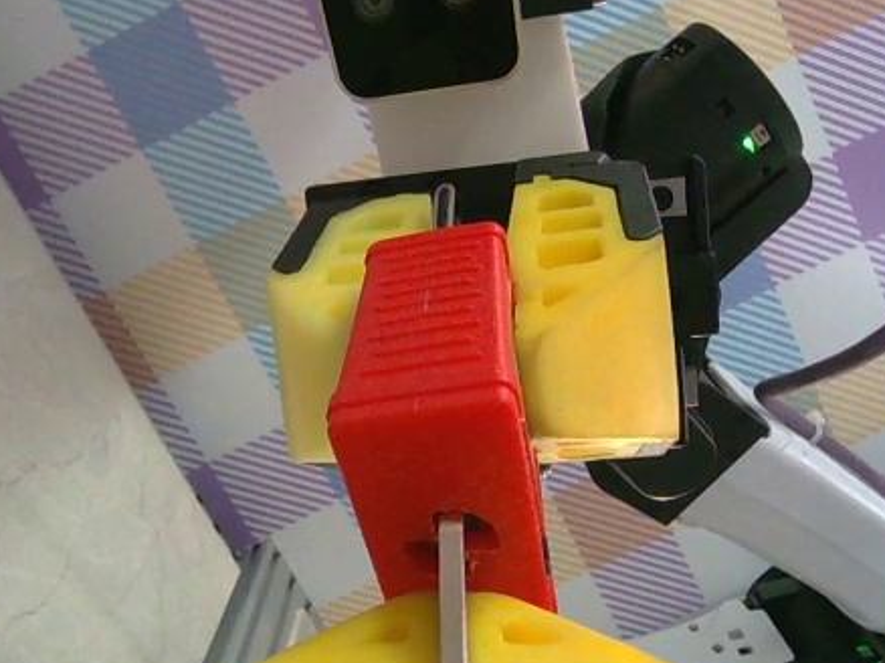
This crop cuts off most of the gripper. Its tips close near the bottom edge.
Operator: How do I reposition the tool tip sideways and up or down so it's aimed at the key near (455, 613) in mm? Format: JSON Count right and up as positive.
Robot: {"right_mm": 0, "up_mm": 16}
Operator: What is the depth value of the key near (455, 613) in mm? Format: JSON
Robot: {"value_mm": 75}
